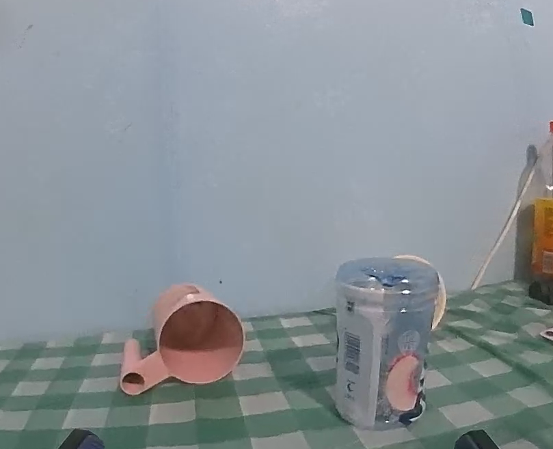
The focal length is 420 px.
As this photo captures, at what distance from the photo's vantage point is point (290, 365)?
361 mm

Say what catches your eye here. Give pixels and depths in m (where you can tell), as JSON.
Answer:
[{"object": "handle", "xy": [151, 372], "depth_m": 0.315}, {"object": "clear blue printed plastic cup", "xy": [384, 352]}]

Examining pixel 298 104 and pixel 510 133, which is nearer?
pixel 298 104

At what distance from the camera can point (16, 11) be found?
15.77 inches

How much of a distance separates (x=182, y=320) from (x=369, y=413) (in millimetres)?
216

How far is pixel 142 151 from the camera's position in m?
0.459

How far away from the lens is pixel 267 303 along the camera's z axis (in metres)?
0.510

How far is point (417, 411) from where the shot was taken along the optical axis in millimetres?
253

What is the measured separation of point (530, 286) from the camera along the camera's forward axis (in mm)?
517

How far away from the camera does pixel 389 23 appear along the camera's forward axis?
20.45 inches

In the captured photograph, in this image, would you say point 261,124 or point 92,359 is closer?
point 92,359

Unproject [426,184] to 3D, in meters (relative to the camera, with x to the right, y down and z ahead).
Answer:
(0.203, -0.060, 0.552)

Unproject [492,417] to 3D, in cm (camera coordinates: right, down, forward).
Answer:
(15.8, 13.2, 25.0)

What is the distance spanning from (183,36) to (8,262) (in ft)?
1.098

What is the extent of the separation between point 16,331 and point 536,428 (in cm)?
54.5

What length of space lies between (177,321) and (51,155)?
24.4cm

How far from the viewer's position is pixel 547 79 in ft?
1.969

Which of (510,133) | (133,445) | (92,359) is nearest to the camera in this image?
(133,445)
